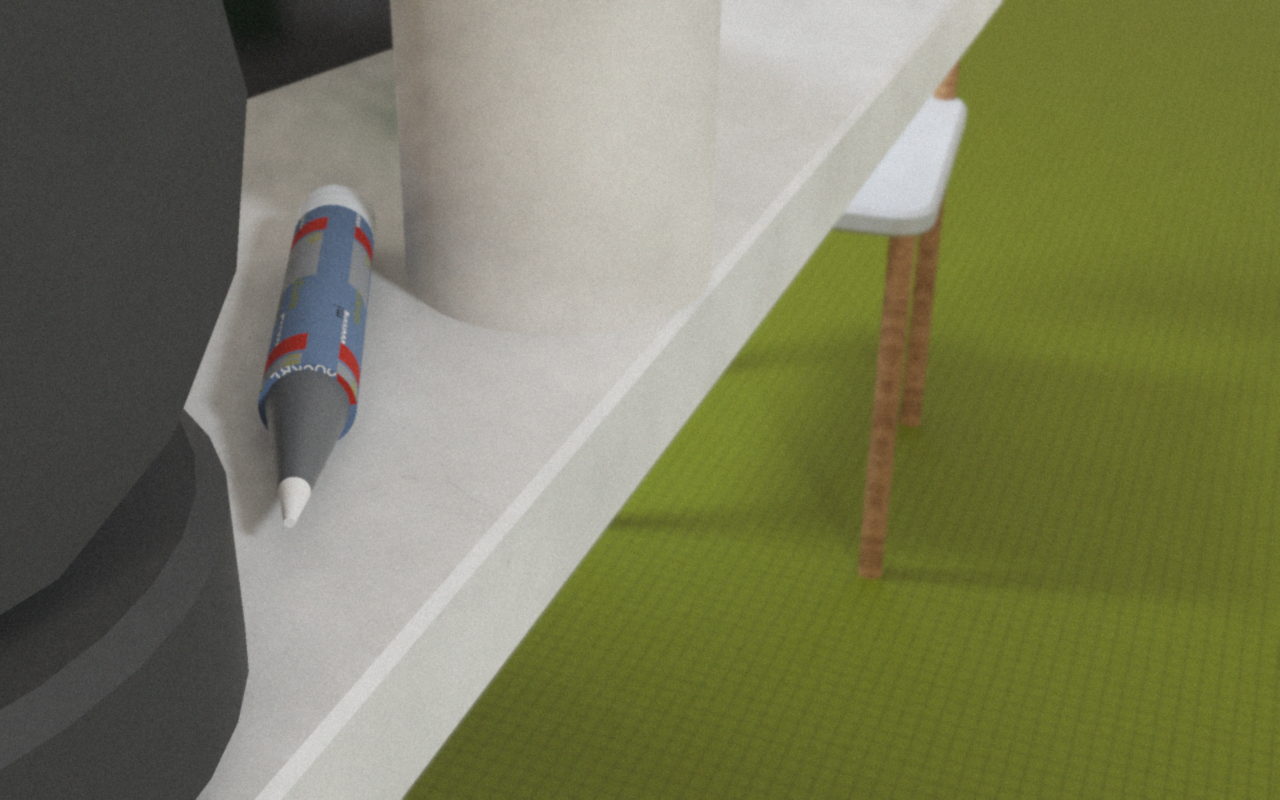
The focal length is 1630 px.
Point [212, 31] and the marker located at [317, 340]: distance (millimetres)? No need to be exact.
Answer:
It's about 114 millimeters.
Depth to the marker located at [317, 340], please. Report lengths in millimetres. No need to be exact.
Answer:
303 millimeters, roughly.
What's the distance to point [212, 31] from the camera position (millimetres)? No need to be exact.
Answer:
Approximately 194 millimeters.
